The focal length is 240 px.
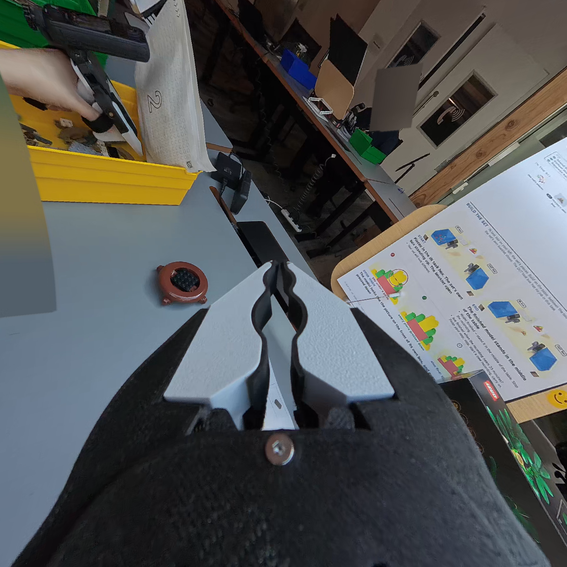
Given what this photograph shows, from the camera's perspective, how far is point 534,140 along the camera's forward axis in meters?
2.904

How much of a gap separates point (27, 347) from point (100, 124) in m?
0.351

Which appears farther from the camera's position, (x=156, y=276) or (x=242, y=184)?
(x=242, y=184)

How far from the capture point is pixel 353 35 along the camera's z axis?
4.601 feet

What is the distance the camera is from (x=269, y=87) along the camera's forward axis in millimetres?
1999

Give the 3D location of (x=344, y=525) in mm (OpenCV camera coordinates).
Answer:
(10, 41, 40)

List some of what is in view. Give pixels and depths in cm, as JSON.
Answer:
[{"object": "instruction sheet", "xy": [490, 276], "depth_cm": 35.0}, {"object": "grey table", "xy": [107, 337], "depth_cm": 31.4}]

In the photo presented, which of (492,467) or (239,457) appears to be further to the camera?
(492,467)

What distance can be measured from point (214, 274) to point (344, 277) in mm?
250

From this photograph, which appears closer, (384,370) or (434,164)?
(384,370)

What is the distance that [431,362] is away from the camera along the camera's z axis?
38.3 centimetres

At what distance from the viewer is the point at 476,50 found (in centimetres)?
316.1

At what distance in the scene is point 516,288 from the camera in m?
0.338

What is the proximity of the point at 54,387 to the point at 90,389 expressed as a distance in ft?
0.105

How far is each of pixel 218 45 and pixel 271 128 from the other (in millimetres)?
1123

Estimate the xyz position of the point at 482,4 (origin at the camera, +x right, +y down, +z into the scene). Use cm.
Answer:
(252.7, -354.9, 302.7)

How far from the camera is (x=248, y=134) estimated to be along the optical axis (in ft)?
8.764

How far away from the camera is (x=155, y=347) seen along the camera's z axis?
34.0cm
